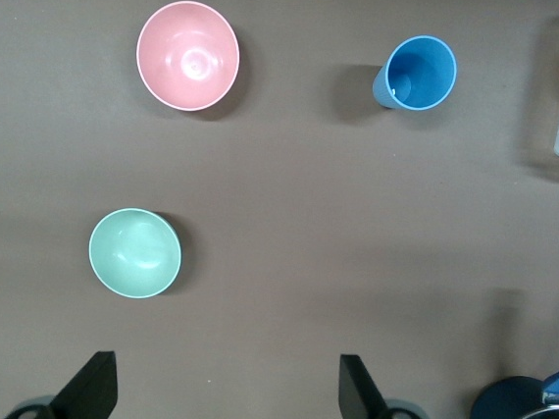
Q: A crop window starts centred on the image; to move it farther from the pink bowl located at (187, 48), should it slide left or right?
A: right
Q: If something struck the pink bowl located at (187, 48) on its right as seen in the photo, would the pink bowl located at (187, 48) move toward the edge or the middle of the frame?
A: the edge
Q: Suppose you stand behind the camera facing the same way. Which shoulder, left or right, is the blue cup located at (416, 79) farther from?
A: left
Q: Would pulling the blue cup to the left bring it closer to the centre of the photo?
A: yes
